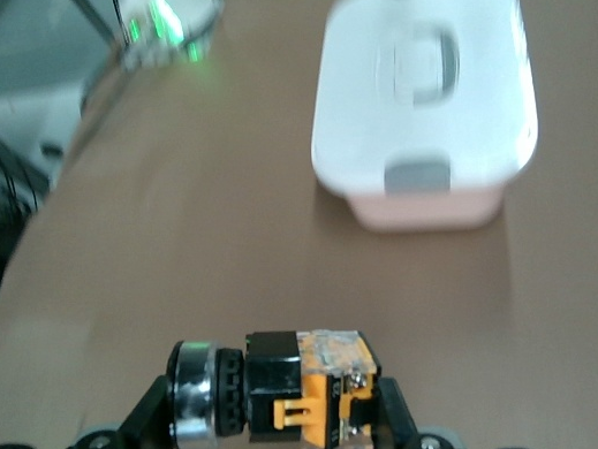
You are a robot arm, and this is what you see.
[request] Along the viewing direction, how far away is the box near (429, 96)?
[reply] 19.8 in, roughly.
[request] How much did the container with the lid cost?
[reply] I can't tell its price from a photo.
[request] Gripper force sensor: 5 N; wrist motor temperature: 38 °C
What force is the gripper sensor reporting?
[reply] 5 N
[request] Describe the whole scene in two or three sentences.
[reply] A brown surface fills most of the view, with a white-lidded, pale pink container standing on it. At the bottom edge, a black, orange and silver part that looks like a push-button switch sits between dark gripper fingers. A blurry device with bright green lights is in the upper left.
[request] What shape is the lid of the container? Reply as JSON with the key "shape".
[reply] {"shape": "rounded rectangle"}
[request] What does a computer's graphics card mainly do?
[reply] It produces the images that are shown on the screen.
